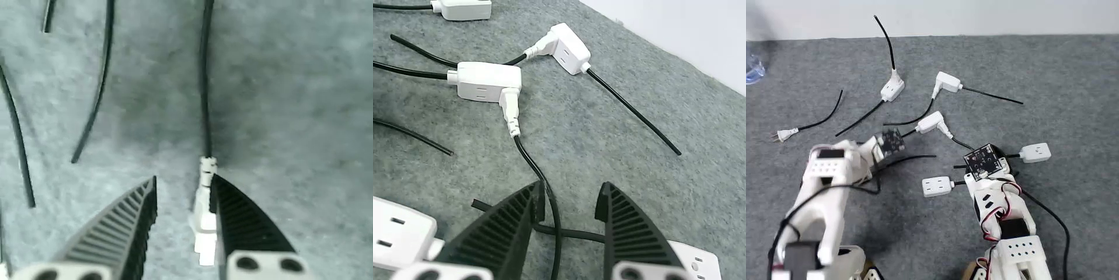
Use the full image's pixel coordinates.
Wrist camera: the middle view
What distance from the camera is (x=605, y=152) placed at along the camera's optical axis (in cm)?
24.3

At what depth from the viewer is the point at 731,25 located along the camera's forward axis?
34.5cm

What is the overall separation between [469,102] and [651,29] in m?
0.293

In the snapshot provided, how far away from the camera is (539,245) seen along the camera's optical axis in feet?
0.584

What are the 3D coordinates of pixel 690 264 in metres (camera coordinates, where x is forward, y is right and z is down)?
(0.188, 0.090, 0.088)

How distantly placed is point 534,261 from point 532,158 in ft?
0.250

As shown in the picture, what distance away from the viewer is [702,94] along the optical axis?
36.2 centimetres

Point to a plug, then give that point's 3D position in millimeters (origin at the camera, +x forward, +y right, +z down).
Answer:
(510, 104), at (209, -44, -29)

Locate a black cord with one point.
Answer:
[556,218]

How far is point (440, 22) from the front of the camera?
258 mm

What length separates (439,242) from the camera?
15.0cm

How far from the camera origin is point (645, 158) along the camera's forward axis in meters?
0.258

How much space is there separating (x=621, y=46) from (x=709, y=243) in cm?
25.6

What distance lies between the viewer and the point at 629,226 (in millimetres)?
98

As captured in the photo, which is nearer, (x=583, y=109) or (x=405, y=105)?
(x=405, y=105)

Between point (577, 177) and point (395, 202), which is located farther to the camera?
point (577, 177)

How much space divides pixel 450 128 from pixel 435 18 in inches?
5.16

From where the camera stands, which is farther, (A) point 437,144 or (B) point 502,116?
(B) point 502,116

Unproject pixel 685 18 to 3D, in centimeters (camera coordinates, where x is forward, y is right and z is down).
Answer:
(35.8, 16.3, -16.5)
